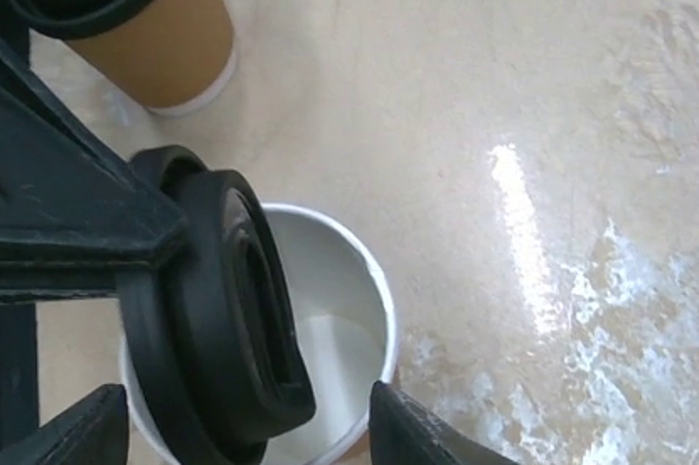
### Should a hand pushing the cup at pixel x=349, y=342 toward the gripper rest on its right side, camera's view?
(A) yes
(B) no
A

### If this photo were flipped horizontally, which side of the cup at pixel x=349, y=342 would the lid at pixel x=223, y=326 appear on, left or right?
(A) left
(B) right
B

